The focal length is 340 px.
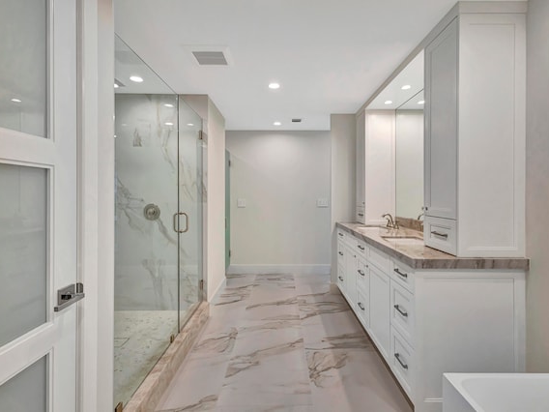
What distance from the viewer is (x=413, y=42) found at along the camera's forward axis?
2227mm

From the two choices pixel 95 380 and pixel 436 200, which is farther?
pixel 436 200

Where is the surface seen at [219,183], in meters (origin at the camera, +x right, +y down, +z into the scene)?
(-0.66, -0.28, 4.13)

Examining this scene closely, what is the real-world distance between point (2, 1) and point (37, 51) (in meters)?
0.15

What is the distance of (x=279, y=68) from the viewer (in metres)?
2.71

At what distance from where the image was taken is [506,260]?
5.60 ft

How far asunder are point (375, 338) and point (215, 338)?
1.33m

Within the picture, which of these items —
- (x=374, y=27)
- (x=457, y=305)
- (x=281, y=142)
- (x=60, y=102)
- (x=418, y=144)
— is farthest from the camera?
(x=281, y=142)

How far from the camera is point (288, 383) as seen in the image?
7.11 feet

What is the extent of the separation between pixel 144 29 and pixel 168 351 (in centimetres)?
212

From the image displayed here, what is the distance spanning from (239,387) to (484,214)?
1790mm

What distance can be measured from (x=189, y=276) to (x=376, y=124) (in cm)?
254

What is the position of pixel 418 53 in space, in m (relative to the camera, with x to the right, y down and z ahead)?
(0.99, -1.04, 2.27)

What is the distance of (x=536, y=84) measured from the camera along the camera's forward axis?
1.67 meters

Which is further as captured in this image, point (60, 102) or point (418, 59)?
point (418, 59)

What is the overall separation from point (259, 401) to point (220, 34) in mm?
2295

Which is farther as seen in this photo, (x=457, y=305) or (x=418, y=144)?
(x=418, y=144)

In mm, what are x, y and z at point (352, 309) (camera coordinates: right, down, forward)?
(804, 1070, 3437)

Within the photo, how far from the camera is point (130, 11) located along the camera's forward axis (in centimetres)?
194

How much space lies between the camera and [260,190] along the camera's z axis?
5.34 m

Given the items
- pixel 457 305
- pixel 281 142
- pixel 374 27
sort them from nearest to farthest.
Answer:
pixel 457 305 < pixel 374 27 < pixel 281 142

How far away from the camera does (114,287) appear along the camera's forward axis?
1682 mm

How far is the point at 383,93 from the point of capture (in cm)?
312
